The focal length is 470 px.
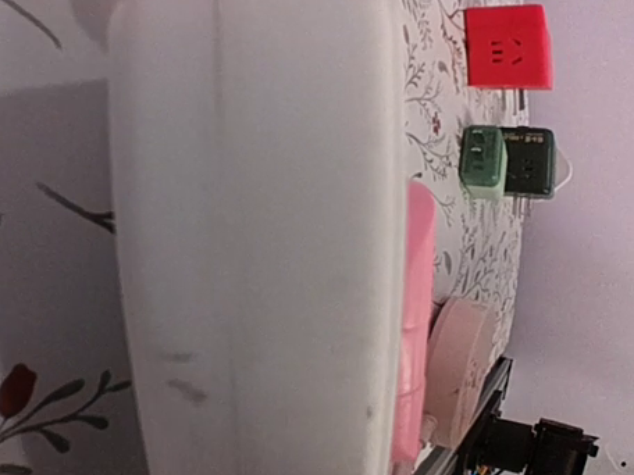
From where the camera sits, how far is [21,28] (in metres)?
0.069

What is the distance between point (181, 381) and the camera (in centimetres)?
4.8

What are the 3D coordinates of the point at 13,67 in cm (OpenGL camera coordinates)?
(-5.4, 3.1, -6.9)

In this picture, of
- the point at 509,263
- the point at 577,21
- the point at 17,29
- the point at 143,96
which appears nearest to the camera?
the point at 143,96

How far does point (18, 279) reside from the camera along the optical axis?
0.075 metres

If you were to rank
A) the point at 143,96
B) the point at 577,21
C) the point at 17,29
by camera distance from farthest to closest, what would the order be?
the point at 577,21 → the point at 17,29 → the point at 143,96

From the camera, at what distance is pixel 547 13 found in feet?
2.150

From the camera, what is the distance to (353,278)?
0.149 feet

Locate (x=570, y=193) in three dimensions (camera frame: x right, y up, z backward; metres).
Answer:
(0.392, 0.065, -0.659)

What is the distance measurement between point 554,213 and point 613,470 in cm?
39.5

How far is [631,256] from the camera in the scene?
0.614 meters

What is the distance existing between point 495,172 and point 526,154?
9.8 centimetres

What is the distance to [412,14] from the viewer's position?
8.84 inches

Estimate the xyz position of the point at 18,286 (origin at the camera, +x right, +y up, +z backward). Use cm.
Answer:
(-5.5, -0.9, -7.6)

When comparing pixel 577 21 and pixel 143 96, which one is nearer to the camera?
pixel 143 96

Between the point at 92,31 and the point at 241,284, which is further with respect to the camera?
the point at 92,31

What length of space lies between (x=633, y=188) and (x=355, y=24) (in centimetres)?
74.1

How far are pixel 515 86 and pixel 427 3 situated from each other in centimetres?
10.9

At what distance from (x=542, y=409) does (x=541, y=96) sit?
49.9 centimetres

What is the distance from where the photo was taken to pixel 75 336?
0.286 feet

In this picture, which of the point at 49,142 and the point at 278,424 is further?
the point at 49,142

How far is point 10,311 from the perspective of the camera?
0.074m
